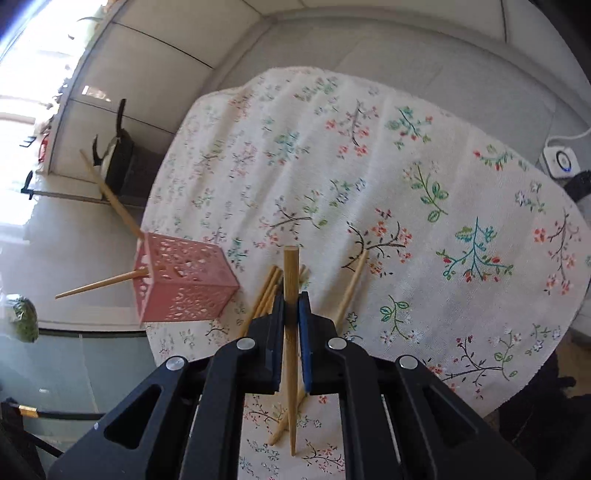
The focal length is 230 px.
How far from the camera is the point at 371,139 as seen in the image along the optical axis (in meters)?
0.170

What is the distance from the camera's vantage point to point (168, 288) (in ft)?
0.593

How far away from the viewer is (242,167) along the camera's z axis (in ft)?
0.888

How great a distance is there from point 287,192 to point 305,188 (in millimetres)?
20

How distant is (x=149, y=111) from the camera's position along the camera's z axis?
817 millimetres

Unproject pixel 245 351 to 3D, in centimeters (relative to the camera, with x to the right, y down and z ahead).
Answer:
(-1.7, 3.8, 7.4)

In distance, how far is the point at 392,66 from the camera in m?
0.416

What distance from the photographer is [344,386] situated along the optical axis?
0.062m

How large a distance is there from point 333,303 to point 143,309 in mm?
176

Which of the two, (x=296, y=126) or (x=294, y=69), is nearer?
(x=296, y=126)

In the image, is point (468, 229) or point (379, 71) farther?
point (379, 71)

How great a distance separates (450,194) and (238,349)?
160mm

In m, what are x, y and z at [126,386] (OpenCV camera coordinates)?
(-0.382, 0.328, 0.343)

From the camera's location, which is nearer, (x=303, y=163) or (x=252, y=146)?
(x=303, y=163)

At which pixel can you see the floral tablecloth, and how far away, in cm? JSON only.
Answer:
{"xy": [424, 177], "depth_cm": 14.2}

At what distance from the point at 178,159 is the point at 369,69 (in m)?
0.539

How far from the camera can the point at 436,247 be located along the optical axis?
134mm

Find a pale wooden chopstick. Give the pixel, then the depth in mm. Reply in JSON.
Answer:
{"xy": [290, 269], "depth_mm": 109}

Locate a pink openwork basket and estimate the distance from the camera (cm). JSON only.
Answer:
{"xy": [184, 284], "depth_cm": 19.1}

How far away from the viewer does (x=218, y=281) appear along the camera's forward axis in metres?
0.225
